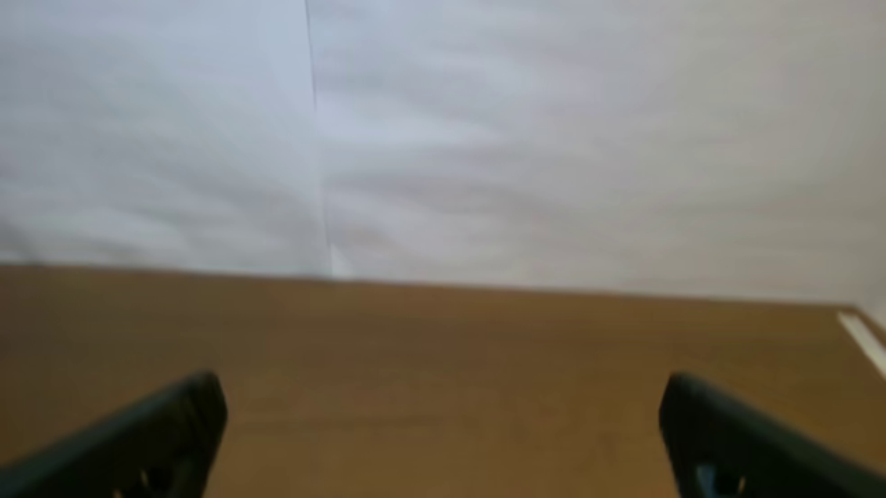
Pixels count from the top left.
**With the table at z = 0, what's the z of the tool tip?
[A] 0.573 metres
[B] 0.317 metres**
B

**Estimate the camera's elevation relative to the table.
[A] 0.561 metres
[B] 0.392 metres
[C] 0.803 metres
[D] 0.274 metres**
B

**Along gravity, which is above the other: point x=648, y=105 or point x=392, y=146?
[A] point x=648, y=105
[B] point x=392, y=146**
A

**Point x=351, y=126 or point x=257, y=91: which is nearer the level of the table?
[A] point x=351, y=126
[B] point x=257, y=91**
A

